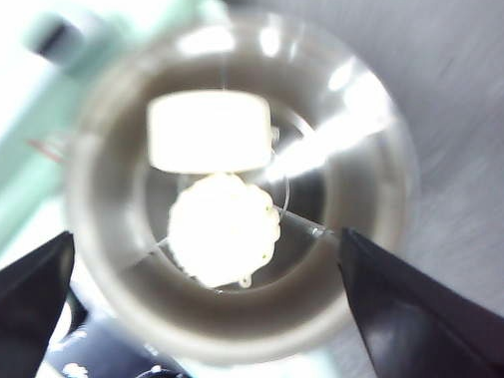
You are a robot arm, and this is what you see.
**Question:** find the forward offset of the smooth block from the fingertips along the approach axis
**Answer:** Approx. 9.6 cm

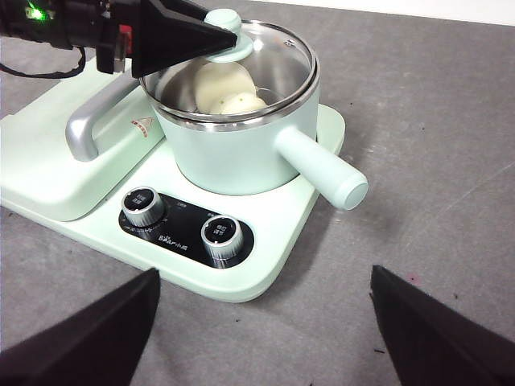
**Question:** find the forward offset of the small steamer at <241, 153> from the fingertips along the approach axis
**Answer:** Approx. 19.3 cm

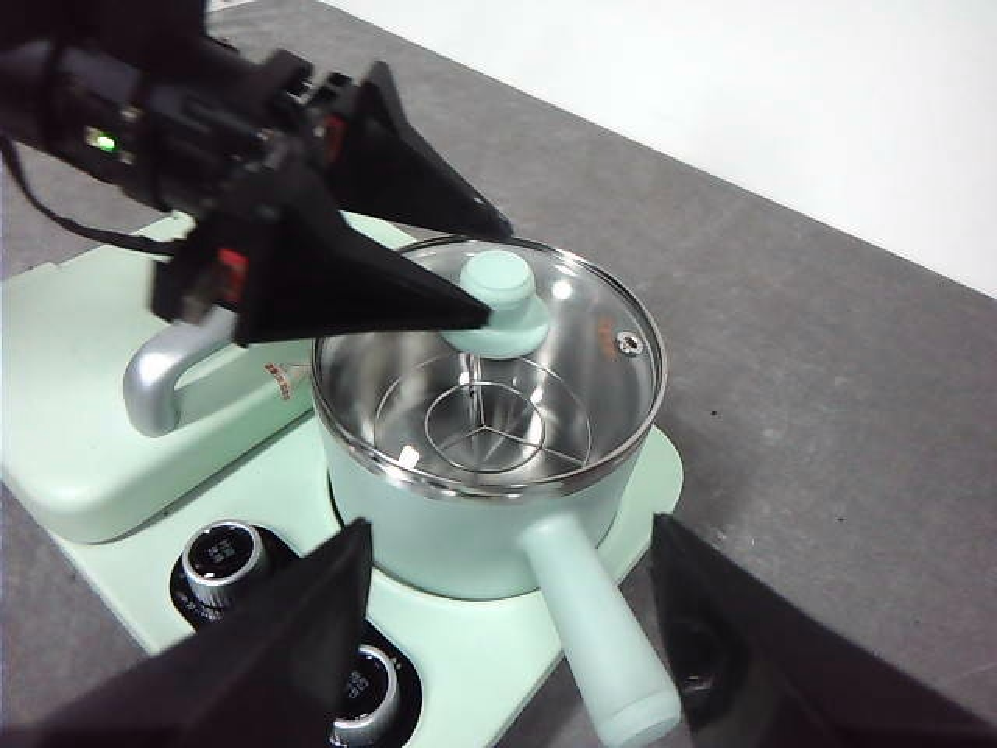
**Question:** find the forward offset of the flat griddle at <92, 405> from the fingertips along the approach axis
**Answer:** Approx. 20.7 cm

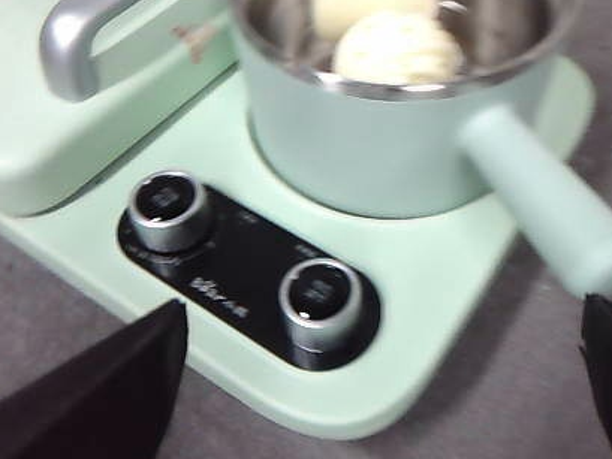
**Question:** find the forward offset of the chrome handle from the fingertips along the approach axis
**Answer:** Approx. 21.4 cm

